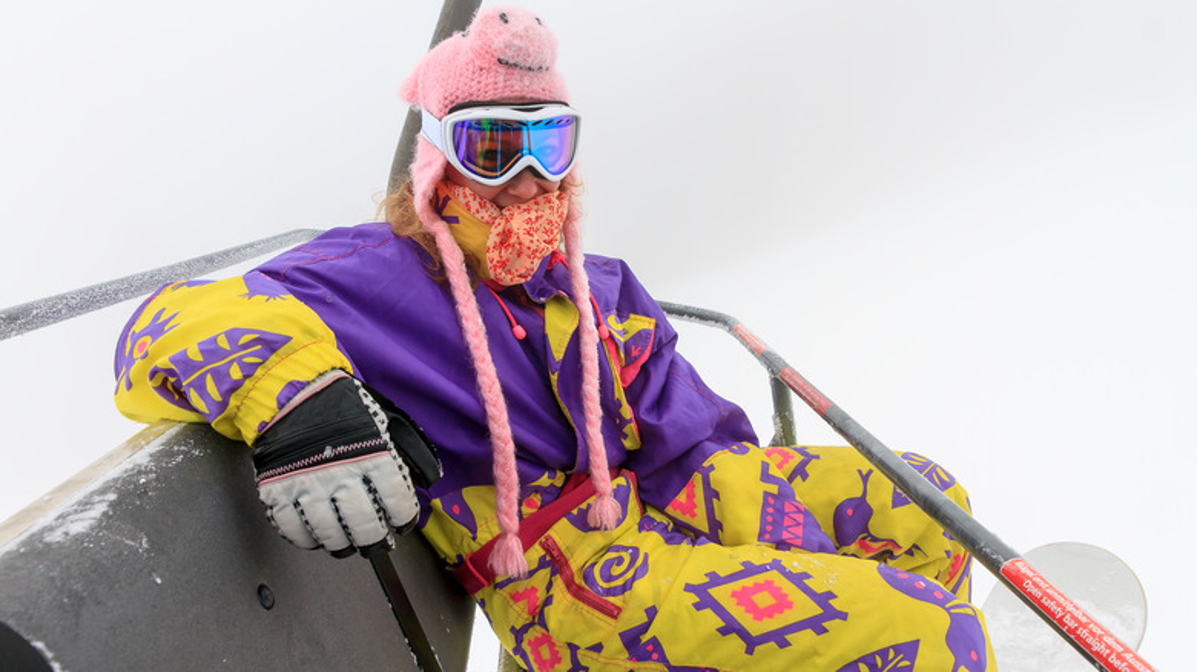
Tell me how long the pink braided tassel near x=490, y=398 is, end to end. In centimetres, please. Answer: about 43.6 centimeters
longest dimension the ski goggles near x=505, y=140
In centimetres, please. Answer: about 17.8 centimeters
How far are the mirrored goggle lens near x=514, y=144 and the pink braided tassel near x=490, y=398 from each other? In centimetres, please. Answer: about 29.6 centimeters
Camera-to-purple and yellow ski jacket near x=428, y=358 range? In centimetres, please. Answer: about 90.6 centimeters
